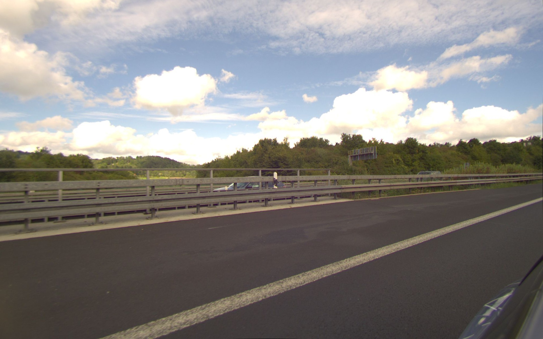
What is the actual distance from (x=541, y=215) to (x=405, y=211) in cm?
403

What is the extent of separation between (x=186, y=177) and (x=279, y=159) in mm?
24826

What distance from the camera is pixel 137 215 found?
26.5ft

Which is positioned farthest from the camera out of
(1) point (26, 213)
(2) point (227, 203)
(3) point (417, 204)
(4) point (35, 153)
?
(4) point (35, 153)

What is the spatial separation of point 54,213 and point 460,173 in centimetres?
2779

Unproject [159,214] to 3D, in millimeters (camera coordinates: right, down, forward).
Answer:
(-3161, 1344, 8178)

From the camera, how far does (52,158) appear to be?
69717 mm

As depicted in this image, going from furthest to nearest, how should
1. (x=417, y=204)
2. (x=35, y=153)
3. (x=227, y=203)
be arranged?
(x=35, y=153), (x=417, y=204), (x=227, y=203)

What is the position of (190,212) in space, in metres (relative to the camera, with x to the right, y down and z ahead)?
(-2.36, 1.35, 8.56)

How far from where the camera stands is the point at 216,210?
28.9ft

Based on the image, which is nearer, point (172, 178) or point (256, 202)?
point (172, 178)

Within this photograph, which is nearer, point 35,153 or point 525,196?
point 525,196

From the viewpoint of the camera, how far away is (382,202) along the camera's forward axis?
11.8m

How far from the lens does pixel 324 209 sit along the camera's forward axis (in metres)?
9.66

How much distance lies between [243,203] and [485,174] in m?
22.1

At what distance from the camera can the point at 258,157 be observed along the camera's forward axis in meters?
36.1

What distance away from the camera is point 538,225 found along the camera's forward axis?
7205 mm

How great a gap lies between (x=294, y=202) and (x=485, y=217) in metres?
6.04

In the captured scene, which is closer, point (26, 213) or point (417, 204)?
point (26, 213)

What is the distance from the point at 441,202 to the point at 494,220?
426 cm

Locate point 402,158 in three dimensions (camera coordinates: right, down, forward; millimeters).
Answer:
(37697, -2211, 78500)

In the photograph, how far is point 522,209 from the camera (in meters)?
9.95

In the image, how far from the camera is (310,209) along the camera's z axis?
958 centimetres
